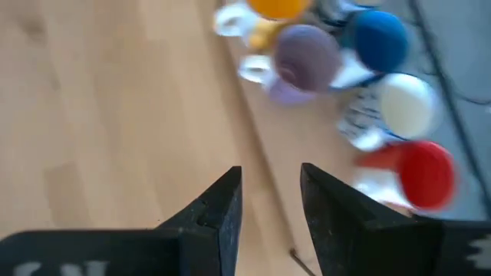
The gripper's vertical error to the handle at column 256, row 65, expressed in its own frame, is 0.032 m up.
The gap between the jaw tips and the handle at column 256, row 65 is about 0.216 m.
